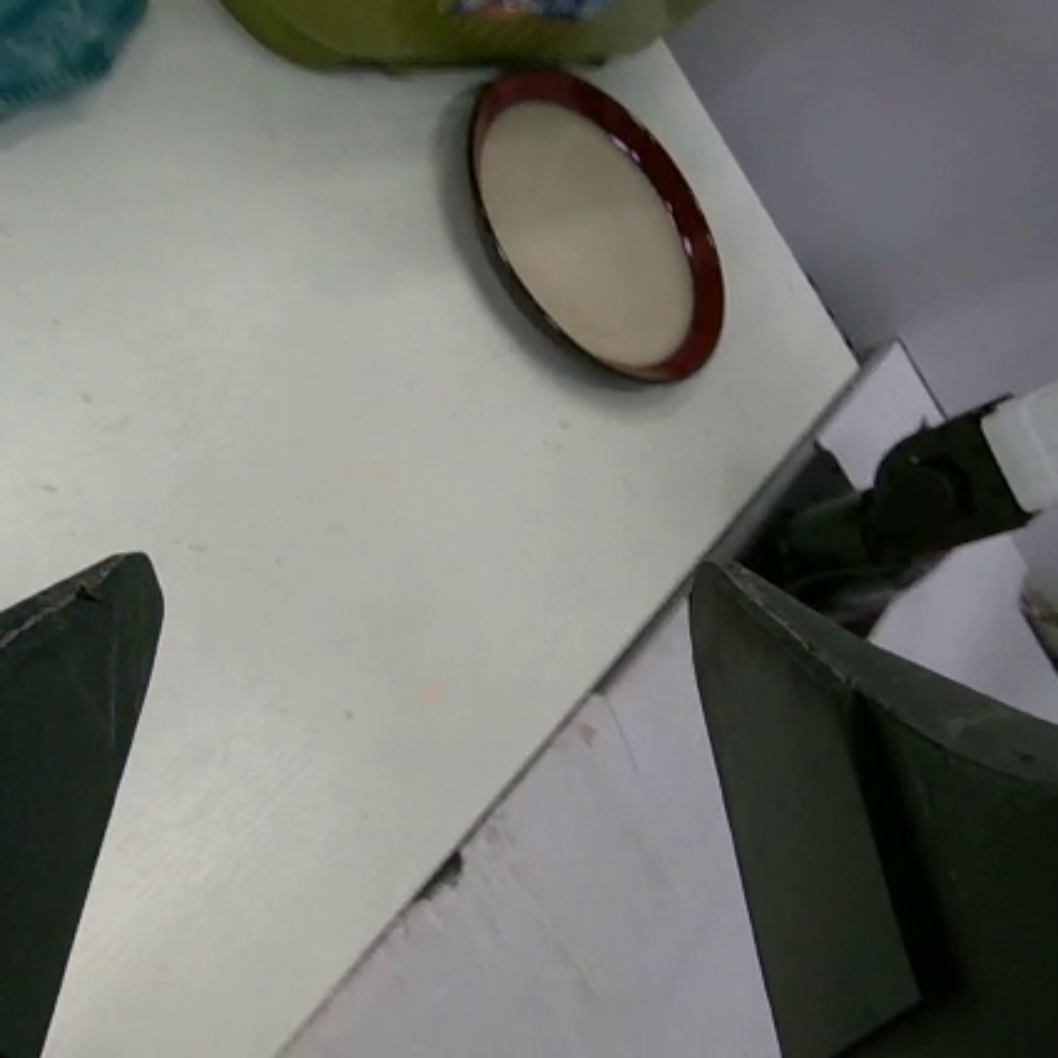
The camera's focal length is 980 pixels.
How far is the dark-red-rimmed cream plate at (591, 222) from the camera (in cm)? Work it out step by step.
True size ≈ 19.6 cm
Edge pixels: (514, 73), (669, 382)
Apparent size = √((669 - 514)² + (382 - 73)²) = 346 px
Distance = focal length · true size / apparent size = 980 · 19.6 / 346 = 55.5 cm
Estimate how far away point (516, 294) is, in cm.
50.7
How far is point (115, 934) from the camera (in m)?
0.303
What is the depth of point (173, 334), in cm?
38.4
